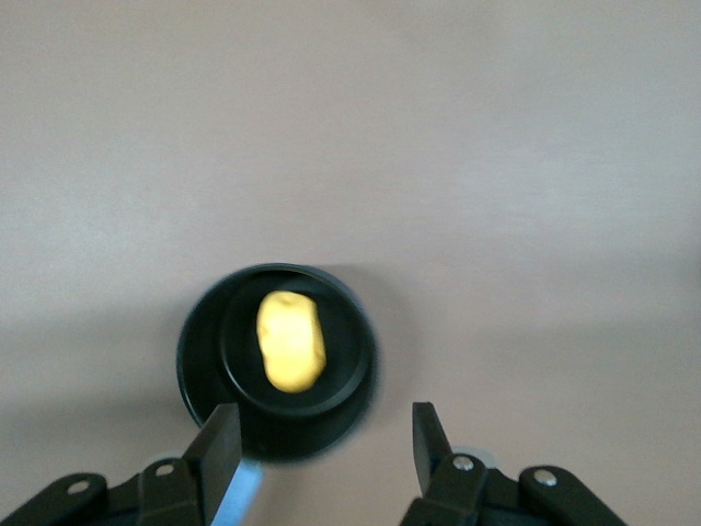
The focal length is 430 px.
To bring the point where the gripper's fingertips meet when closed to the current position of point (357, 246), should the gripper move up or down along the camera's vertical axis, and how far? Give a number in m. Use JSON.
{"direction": "up", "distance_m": 0.078}

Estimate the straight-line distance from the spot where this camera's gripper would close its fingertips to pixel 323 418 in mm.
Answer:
267

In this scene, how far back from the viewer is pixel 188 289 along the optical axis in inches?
16.99

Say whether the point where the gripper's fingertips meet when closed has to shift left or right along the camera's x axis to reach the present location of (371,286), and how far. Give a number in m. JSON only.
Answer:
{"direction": "right", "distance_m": 0.030}

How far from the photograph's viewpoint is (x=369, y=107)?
1.370 ft

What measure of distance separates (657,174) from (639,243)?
0.07m

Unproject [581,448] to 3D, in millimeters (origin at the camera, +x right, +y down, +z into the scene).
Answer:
(233, 188, 429)

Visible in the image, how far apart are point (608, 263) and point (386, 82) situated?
0.28 meters

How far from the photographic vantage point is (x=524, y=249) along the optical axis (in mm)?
420

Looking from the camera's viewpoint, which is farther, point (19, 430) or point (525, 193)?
point (19, 430)

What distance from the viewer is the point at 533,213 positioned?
1.372ft

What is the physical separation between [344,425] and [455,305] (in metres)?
0.16

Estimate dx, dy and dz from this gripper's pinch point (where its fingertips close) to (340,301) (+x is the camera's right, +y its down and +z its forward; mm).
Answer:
(-2, -23, 259)

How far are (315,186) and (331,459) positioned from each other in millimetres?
280

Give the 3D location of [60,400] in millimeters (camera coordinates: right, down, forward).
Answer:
(-308, 143, 442)

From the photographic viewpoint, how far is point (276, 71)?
0.42 metres

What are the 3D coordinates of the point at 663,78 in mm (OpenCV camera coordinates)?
(301, -181, 408)

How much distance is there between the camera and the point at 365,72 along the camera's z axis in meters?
0.42

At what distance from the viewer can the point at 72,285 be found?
1.428 ft

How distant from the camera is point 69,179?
16.90 inches

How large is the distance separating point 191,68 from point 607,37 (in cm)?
40.9

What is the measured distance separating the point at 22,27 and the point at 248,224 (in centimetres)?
29.9

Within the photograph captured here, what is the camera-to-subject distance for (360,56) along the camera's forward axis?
0.41 metres
